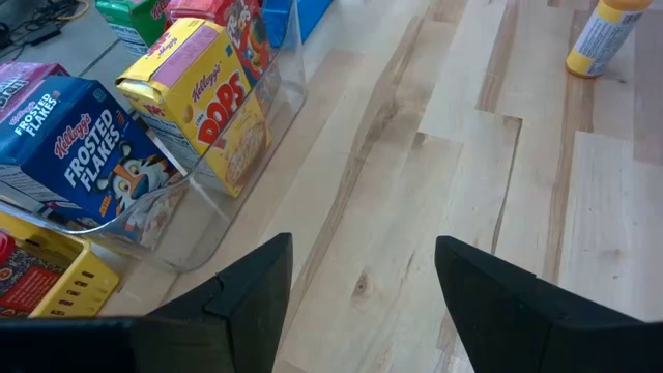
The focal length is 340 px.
Is the spot at pixel x=247, y=27 nearer than 58 centimetres to the camera or not? (Y/N)
Y
Give me the depth of the spot at pixel x=194, y=109. Say it as you would aloud.
twenty-two centimetres
Next: the spot at pixel x=344, y=27 or the spot at pixel x=101, y=149, which is closer to the camera?
the spot at pixel x=101, y=149
checking depth order, the spot at pixel x=439, y=162 or the spot at pixel x=316, y=83 nearer the camera?
the spot at pixel x=439, y=162
I'd like the distance from the camera to the spot at pixel x=63, y=311. Say it as you would aloud.
twenty-three centimetres
The spot at pixel x=439, y=162 is how far from the spot at pixel x=344, y=27? Say it as you would aloud.
twenty-three centimetres
